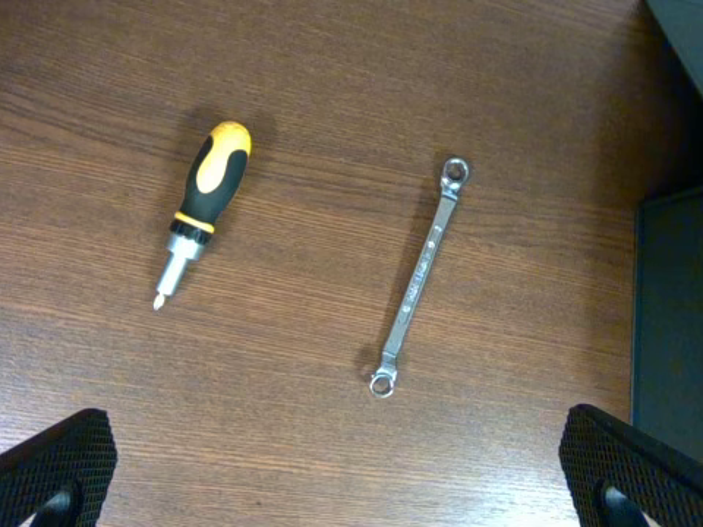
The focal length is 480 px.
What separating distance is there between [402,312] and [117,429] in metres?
0.188

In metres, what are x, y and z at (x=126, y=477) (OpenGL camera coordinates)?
(-0.135, -0.129, -0.280)

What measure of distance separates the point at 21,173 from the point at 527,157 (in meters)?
0.333

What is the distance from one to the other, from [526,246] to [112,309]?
0.907ft

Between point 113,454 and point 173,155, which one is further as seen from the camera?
point 173,155

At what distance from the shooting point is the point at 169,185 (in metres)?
0.297

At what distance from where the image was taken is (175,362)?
0.950 ft

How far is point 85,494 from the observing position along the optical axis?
84mm

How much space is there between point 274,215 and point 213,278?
0.056 metres

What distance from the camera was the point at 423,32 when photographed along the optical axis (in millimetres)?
335

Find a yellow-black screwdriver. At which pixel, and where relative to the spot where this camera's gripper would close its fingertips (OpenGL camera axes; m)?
(207, 205), offset (-0.081, 0.067, -0.179)

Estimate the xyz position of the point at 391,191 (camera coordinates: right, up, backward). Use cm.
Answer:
(2.7, 4.9, -32.2)

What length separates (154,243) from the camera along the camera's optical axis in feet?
0.959

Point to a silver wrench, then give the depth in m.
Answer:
(418,278), 0.311 m

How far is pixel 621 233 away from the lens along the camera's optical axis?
0.351 m

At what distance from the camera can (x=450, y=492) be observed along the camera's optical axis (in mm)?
315

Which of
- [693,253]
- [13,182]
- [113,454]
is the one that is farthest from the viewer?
[693,253]

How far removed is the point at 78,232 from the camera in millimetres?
285
